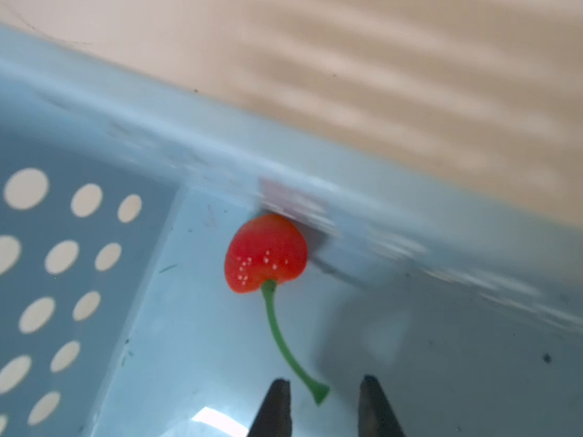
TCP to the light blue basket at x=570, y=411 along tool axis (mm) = 6
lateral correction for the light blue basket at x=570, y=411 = right
